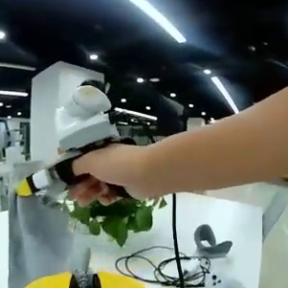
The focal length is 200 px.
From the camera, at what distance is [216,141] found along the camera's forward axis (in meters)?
0.16

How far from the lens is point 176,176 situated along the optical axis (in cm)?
18.1

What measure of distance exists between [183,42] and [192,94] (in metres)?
2.68

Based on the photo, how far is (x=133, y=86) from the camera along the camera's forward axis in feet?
16.02

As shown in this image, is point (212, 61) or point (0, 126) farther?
point (0, 126)

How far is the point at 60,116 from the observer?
23.7 cm

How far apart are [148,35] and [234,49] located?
1.50 metres

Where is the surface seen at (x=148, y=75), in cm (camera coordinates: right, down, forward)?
(16.6, -151.9, 433.1)

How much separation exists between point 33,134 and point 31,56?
1.57m

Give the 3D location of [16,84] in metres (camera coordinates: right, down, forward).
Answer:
(-3.047, -1.655, 4.255)

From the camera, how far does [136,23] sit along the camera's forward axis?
8.773ft

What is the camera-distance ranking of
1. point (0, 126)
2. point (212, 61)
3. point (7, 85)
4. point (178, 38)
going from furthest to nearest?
point (0, 126)
point (7, 85)
point (212, 61)
point (178, 38)

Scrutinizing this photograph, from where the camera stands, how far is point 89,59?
11.804 ft

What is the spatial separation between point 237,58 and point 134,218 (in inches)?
149.86

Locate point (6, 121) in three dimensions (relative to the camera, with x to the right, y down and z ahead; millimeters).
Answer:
(-4330, -931, 5455)

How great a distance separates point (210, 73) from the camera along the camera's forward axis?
4.06 m

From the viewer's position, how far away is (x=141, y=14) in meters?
2.49

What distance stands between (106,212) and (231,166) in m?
0.54

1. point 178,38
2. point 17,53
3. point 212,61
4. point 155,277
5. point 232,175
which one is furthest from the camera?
point 212,61

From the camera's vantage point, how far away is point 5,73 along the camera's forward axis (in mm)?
3591

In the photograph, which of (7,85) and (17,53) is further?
(7,85)

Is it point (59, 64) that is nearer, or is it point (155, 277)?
point (155, 277)

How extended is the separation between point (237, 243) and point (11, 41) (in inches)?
148.41
